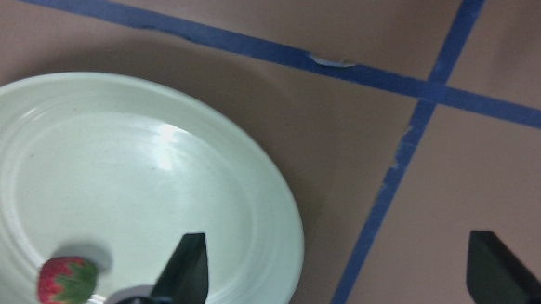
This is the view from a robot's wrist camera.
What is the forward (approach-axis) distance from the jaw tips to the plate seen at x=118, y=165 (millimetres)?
About 68 mm.
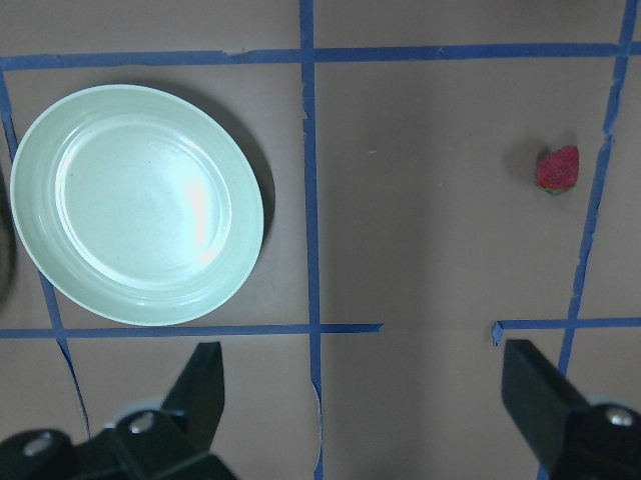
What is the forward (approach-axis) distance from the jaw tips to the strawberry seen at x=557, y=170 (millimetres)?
About 215 mm.
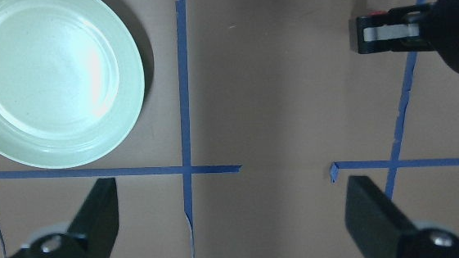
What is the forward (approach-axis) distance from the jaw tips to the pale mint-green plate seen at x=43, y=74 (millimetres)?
About 240 mm.
